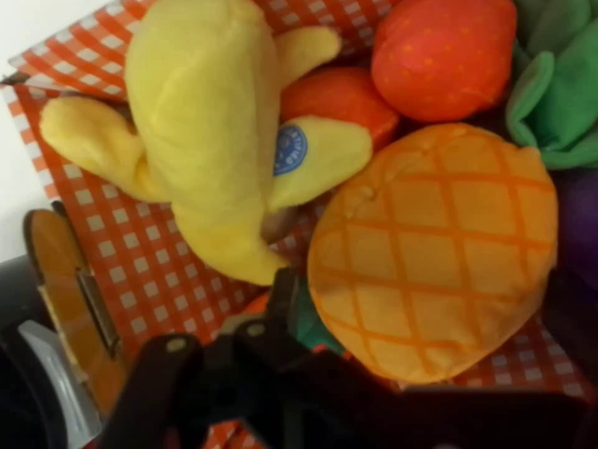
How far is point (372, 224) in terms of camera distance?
148 mm

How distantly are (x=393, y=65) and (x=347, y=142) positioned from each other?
0.099ft

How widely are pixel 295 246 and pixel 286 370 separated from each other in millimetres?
122

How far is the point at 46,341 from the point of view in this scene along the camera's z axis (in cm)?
20.8

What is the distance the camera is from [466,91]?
151 mm

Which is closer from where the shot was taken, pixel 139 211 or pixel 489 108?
pixel 489 108

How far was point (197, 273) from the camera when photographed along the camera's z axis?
215mm

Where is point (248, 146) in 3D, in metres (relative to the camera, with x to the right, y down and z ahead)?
(-0.016, -0.024, 0.144)

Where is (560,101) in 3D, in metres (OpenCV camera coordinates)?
(0.084, -0.039, 0.142)

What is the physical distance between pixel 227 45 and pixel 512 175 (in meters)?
0.09

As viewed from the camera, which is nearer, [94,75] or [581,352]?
[581,352]

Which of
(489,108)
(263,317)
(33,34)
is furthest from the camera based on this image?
(33,34)

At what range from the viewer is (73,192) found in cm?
18.0

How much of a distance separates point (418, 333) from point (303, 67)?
0.10m

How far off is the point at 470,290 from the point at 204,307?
0.417 feet

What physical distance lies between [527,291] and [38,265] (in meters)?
0.15

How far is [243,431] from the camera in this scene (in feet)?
0.66

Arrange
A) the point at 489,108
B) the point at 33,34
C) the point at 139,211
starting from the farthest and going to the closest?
the point at 33,34 → the point at 139,211 → the point at 489,108

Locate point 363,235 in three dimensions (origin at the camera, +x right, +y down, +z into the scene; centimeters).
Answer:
(2.1, 0.4, 14.9)

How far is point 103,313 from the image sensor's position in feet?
0.58

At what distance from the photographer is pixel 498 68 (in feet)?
0.49

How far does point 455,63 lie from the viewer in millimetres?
146

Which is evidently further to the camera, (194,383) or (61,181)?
(61,181)
